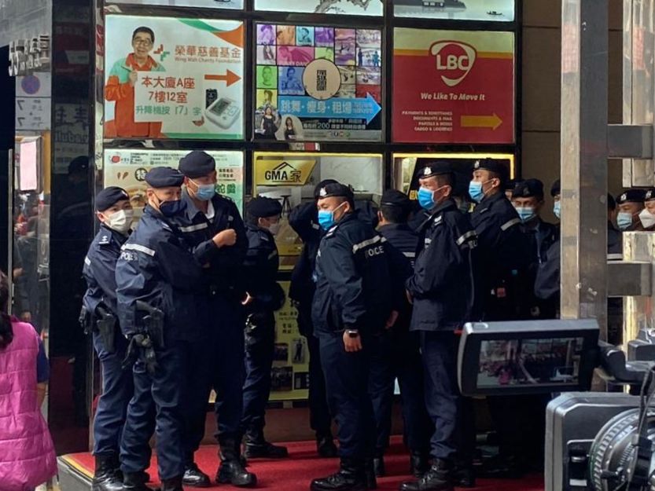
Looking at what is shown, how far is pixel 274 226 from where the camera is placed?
9009 millimetres

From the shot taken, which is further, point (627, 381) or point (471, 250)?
point (471, 250)

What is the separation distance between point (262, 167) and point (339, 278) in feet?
6.12

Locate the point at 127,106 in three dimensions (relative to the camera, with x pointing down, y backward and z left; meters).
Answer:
(-0.98, -8.72, 1.41)

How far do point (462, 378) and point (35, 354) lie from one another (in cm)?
366

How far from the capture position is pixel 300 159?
9.20 meters

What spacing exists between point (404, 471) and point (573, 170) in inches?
190

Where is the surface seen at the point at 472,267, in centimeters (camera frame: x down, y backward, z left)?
(14, -776, -91)

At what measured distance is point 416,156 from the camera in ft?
31.1

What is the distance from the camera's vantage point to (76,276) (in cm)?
890

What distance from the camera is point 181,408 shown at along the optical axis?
7.31 m

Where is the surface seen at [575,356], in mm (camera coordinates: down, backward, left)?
(268, -3009, -601)

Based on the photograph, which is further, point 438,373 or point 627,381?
point 438,373

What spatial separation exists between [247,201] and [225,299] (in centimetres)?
153

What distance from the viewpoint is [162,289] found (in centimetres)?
727

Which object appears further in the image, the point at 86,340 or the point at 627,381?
the point at 86,340

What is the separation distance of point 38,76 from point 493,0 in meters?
3.51

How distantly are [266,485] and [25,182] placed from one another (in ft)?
10.5

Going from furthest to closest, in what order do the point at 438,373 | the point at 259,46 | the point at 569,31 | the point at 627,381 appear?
the point at 259,46, the point at 438,373, the point at 569,31, the point at 627,381

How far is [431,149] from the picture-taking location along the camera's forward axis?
949 centimetres

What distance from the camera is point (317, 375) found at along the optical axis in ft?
28.7

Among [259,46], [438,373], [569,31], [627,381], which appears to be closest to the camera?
[627,381]

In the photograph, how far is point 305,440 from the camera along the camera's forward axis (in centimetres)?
930
